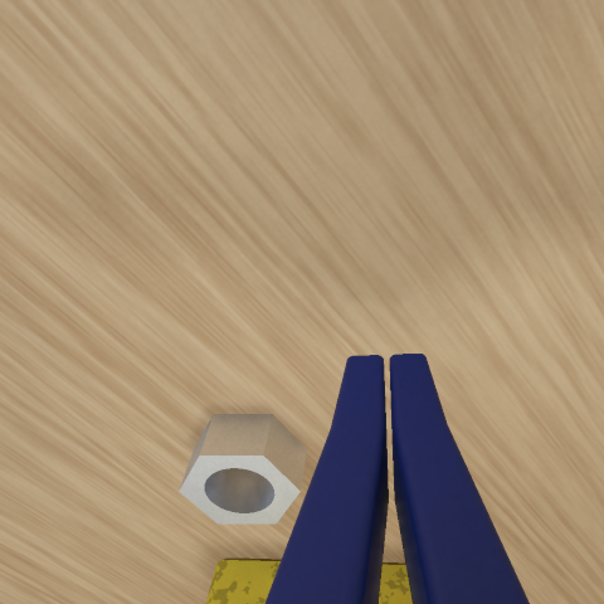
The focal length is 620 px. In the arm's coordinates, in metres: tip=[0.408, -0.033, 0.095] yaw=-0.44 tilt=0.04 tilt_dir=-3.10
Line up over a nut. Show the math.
Nut: at (239, 487)
Going straight down, the gripper lands at: (389, 297)
Offset right in the picture ≈ -0.040 m
Offset up in the picture ≈ -0.055 m
Picture right, in the arm's axes = (cos(yaw), sin(yaw)) = (cos(-0.44), sin(-0.44)) = (0.905, -0.426)
Picture up, in the arm's axes = (-sin(yaw), cos(yaw)) = (0.426, 0.905)
Move = offset right × picture right + offset up × picture up = -0.040 × (0.905, -0.426) + (-0.055) × (0.426, 0.905) = (-0.060, -0.033) m
New position = tip + move = (0.408, -0.033) + (-0.060, -0.033) = (0.348, -0.066) m
Length of the move = √((-0.060)² + (-0.033)²) = 0.068 m
Lined up to begin with (within 0.02 m)? 0.068 ≥ 0.02, so no
